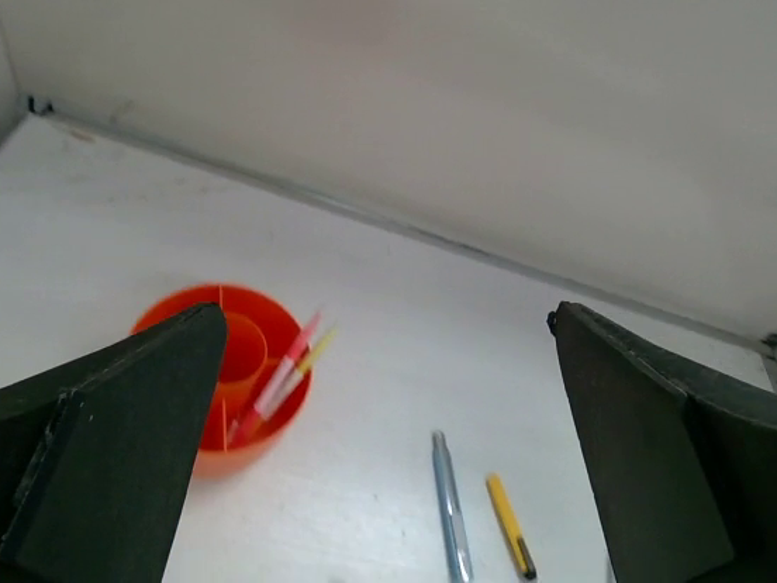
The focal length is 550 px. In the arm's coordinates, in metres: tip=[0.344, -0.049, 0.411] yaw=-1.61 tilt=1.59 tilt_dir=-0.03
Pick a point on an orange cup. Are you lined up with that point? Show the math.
Orange cup: at (280, 330)
Going straight down, the gripper lands at: (207, 574)
Error right in the picture ≈ 0.014 m
Error up in the picture ≈ 0.182 m
Picture right, in the arm's axes = (cos(yaw), sin(yaw)) = (cos(-1.61), sin(-1.61)) = (-0.039, -0.999)
Picture up, in the arm's axes = (-sin(yaw), cos(yaw)) = (0.999, -0.039)
Move = error right × picture right + error up × picture up = 0.014 × (-0.039, -0.999) + 0.182 × (0.999, -0.039) = (0.181, -0.021) m
Target = tip + move = (0.344, -0.049) + (0.181, -0.021) = (0.525, -0.070) m
Length of the move = √(0.181² + (-0.021)²) = 0.182 m
Lined up (within 0.02 m)? 0.182 ≥ 0.02, so no
